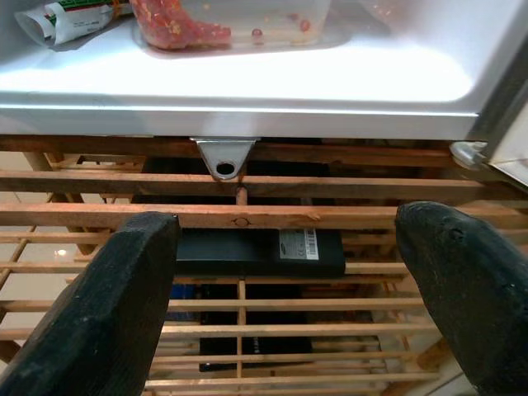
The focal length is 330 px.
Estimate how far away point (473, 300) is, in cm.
6.7
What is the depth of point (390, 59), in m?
0.30
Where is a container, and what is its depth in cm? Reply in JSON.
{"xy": [171, 24], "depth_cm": 26.0}
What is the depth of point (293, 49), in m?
0.29
